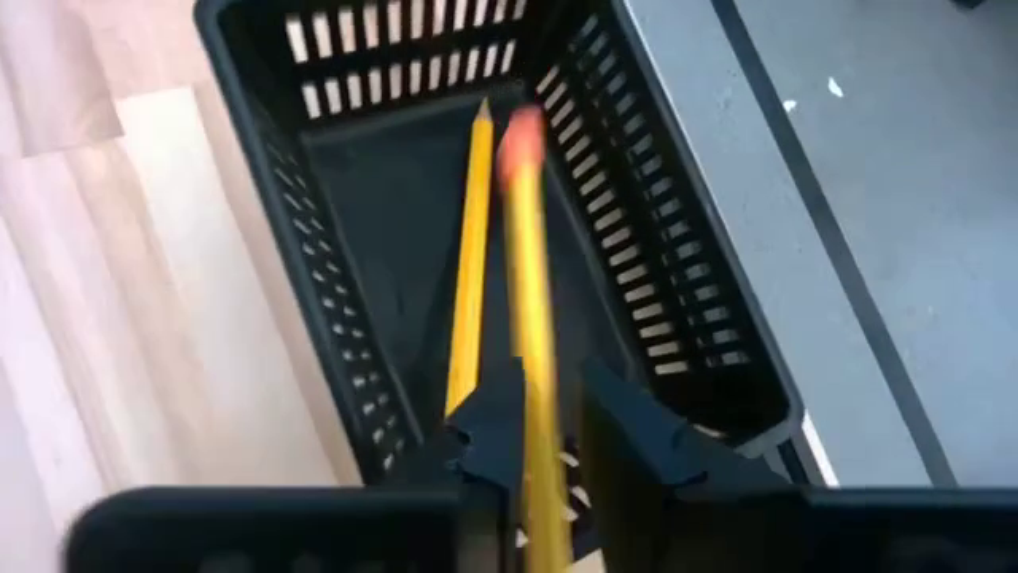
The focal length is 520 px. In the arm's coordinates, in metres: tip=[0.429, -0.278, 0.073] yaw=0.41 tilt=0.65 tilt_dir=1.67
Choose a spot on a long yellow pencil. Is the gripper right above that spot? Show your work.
Long yellow pencil: at (465, 357)
Spot straight below the gripper: (492, 395)
Gap right in the image ≈ -0.016 m
Gap up in the image ≈ 0.007 m
Image right, in the arm's axes = (cos(yaw), sin(yaw)) = (cos(0.41), sin(0.41)) = (0.917, 0.399)
Image up, in the arm's axes = (-sin(yaw), cos(yaw)) = (-0.399, 0.917)
Move = gap right · image right + gap up · image up = -0.016 · (0.917, 0.399) + 0.007 · (-0.399, 0.917) = (-0.017, 0.000) m
Goal = tip + move = (0.429, -0.278) + (-0.017, 0.000) = (0.412, -0.278) m
Distance to move = √((-0.017)² + 0.000²) = 0.017 m
Lined up (within 0.02 m)? 0.017 < 0.02, so yes
